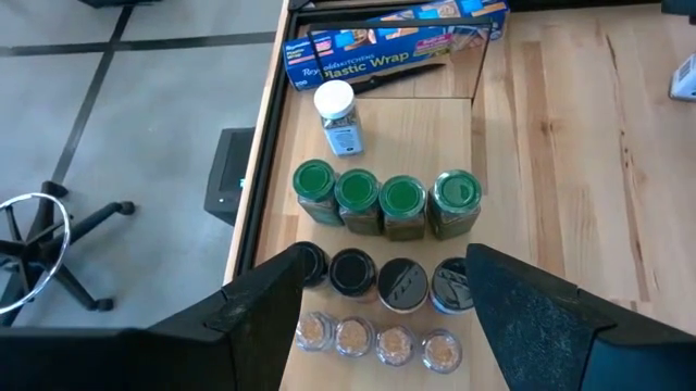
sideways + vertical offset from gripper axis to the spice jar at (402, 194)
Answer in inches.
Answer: 1.6 right and 2.2 down
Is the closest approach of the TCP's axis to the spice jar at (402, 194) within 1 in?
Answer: Nope.
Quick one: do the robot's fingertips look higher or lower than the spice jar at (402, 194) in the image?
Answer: Lower.
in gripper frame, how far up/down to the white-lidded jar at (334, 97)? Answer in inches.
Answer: 1.1 up
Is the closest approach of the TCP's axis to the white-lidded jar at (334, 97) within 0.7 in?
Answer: Nope.
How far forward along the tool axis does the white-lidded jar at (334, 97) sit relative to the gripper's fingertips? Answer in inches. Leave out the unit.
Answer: 12.2
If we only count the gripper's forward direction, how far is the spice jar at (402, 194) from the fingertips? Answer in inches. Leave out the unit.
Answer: 8.8
